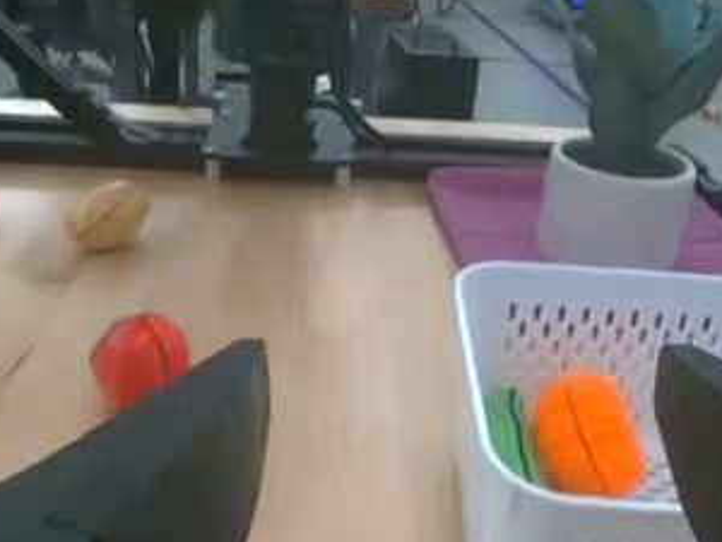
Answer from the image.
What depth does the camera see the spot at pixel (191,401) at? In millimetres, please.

Maybe 85mm.

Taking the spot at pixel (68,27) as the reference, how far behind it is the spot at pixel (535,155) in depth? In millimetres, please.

The spot at pixel (535,155) sits 314mm further back.

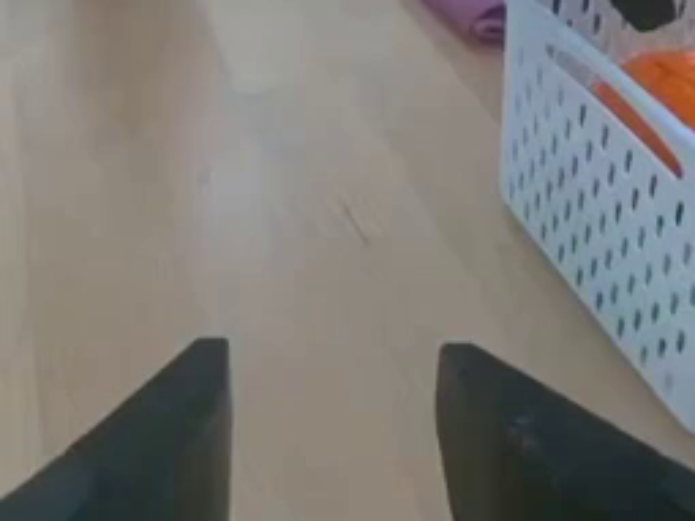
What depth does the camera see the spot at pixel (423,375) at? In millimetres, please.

Maybe 269mm.

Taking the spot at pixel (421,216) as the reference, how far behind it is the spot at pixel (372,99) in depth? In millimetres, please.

The spot at pixel (372,99) sits 55mm further back.

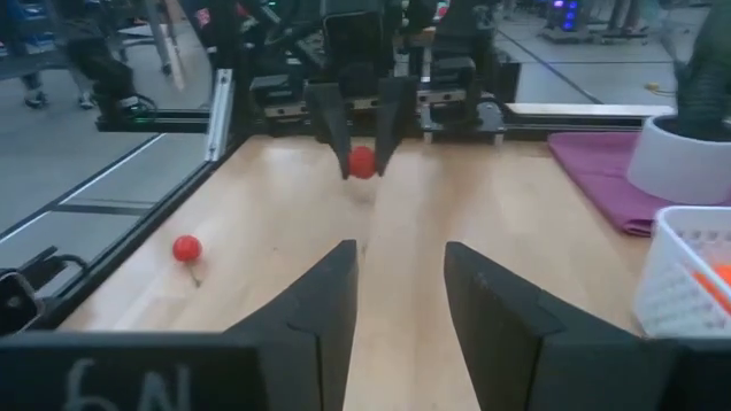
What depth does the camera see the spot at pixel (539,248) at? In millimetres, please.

Maybe 360mm.

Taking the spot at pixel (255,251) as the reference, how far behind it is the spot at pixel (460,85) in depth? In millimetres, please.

The spot at pixel (460,85) sits 157mm further back.

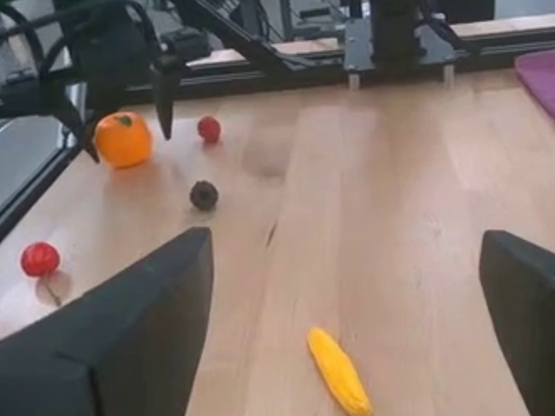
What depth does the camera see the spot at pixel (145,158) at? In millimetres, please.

Maybe 545mm.

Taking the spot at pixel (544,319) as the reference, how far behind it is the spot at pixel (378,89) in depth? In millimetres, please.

The spot at pixel (378,89) sits 531mm further back.

